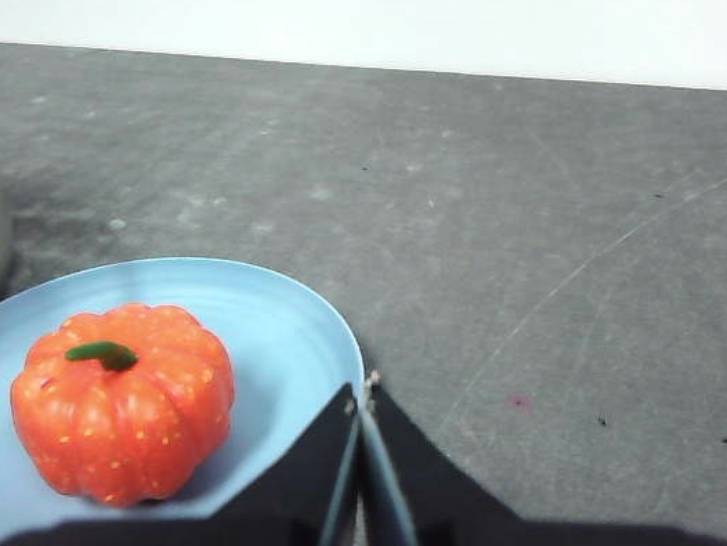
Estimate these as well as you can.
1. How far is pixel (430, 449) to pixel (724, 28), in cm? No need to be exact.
72 cm.
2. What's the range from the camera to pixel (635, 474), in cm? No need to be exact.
26 cm.
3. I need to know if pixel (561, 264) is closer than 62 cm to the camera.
Yes.
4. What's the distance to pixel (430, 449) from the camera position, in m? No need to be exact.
0.10 m.
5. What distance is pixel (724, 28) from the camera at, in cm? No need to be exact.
65 cm.
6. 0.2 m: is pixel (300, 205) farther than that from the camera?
Yes.
